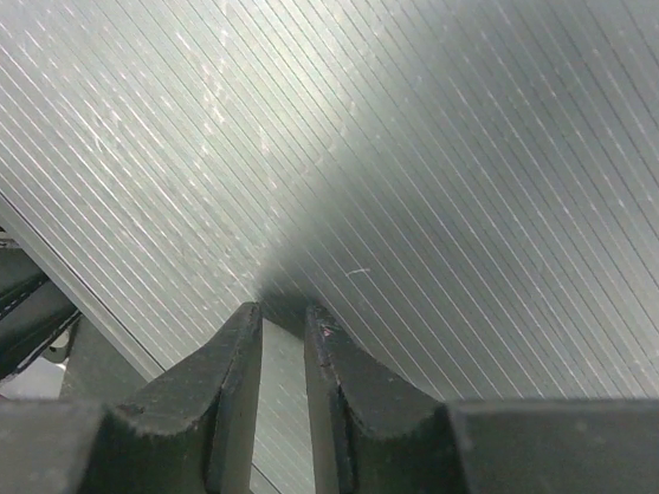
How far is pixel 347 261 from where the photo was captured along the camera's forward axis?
14.4cm

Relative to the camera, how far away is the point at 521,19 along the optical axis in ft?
0.37

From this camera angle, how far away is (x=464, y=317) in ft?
0.47

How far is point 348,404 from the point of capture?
0.08 meters

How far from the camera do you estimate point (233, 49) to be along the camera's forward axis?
5.03 inches

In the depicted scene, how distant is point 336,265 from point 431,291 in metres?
0.03

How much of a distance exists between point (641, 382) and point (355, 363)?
0.09 m

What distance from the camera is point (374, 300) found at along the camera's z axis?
147 millimetres

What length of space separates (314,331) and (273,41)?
0.07 m

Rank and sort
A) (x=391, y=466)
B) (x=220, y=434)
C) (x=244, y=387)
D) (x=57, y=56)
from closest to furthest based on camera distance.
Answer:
(x=391, y=466) < (x=220, y=434) < (x=244, y=387) < (x=57, y=56)

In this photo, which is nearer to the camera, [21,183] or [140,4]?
[140,4]

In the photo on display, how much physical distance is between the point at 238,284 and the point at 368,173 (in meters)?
0.05

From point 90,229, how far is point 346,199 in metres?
0.08

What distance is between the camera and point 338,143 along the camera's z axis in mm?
131

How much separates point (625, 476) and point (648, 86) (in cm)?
10.7

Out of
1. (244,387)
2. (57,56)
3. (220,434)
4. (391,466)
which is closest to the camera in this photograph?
(391,466)

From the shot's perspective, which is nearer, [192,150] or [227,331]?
[227,331]

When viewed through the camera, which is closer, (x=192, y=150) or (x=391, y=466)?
(x=391, y=466)

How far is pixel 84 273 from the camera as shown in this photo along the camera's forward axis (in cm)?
16.5

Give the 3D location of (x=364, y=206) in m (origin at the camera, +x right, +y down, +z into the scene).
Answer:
(0.009, -0.011, 0.137)

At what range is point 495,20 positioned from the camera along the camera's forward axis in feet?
0.37

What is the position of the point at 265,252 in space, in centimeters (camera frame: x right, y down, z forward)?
(-1.9, 0.2, 14.8)

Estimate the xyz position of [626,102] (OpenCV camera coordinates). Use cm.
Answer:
(6.4, -3.1, 11.5)
